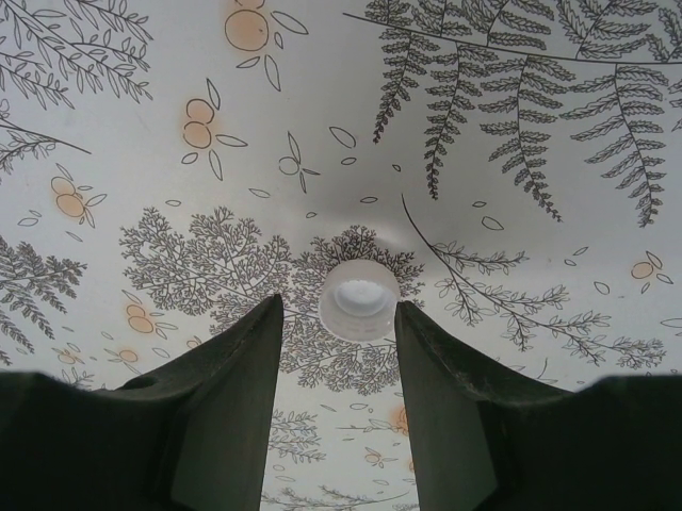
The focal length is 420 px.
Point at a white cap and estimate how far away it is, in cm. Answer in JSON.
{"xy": [360, 292], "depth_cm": 16.0}
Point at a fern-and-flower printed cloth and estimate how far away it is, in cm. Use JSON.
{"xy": [205, 153], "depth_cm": 14.1}
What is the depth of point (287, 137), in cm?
13.6
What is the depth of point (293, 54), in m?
0.122
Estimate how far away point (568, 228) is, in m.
0.144
